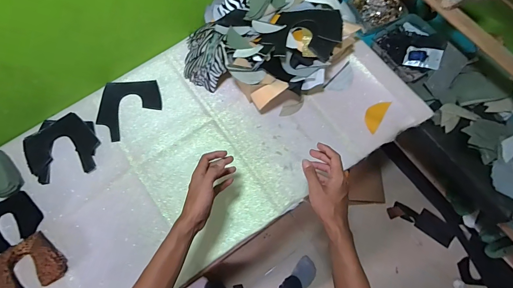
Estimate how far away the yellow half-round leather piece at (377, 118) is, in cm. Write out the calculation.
Edges: (388, 102), (371, 134)
Actual span ≈ 10.3 cm
Span in the image = √((388 − 371)² + (134 − 102)²) = 36 px
Focal length ≈ 300 px
Depth = focal length × actual span ÷ span in the image = 300 × 10.3 ÷ 36 = 85.8 cm
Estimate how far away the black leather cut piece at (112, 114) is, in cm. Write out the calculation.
Edges: (98, 108), (162, 108)
Actual span ≈ 18.8 cm
Span in the image = 162 − 98 = 64 px
Depth = focal length × actual span ÷ span in the image = 300 × 18.8 ÷ 64 = 88.1 cm
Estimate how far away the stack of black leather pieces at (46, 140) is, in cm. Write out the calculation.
Edges: (25, 160), (97, 137)
Actual span ≈ 21.2 cm
Span in the image = √((97 − 25)² + (160 − 137)²) = 76 px
Depth = focal length × actual span ÷ span in the image = 300 × 21.2 ÷ 76 = 83.7 cm
